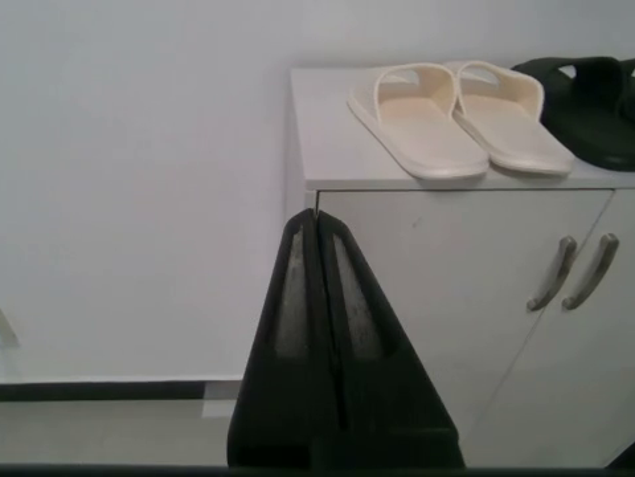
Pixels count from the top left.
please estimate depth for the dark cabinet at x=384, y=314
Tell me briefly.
This photo doesn't show any dark cabinet.
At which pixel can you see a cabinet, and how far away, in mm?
x=455, y=292, 356 mm
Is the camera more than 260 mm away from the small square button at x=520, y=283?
I don't see the small square button anywhere in the frame.
